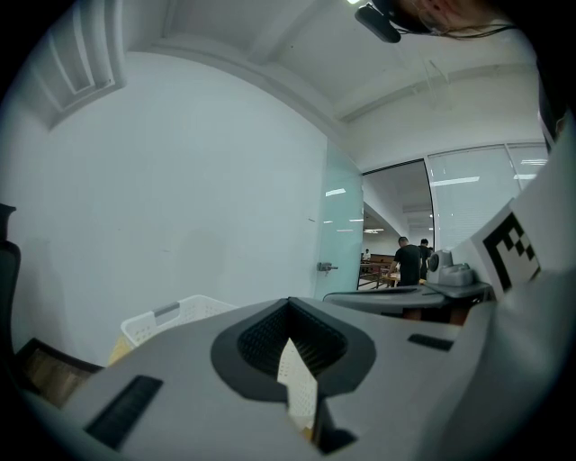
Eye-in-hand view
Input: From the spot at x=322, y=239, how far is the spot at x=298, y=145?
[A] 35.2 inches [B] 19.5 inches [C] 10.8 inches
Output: A
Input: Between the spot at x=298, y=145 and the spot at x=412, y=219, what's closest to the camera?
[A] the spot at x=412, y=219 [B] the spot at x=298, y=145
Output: B
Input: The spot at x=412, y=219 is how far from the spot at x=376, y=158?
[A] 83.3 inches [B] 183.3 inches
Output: B
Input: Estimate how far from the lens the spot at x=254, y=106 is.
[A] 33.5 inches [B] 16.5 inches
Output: A
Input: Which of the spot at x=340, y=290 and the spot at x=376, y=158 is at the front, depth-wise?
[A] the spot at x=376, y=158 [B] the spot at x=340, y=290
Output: B
